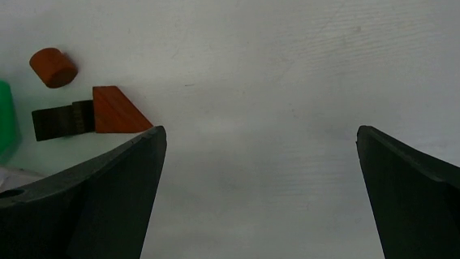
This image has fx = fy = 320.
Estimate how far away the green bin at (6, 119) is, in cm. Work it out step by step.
Physical size: about 7.5 cm
Edges: (10, 87), (10, 157)
Size in the image = 157 - 87 = 70 px
Depth = focal length * physical size / size in the image = 320 * 7.5 / 70 = 34.3 cm
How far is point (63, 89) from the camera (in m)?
0.311
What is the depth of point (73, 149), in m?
0.308
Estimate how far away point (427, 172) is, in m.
0.088
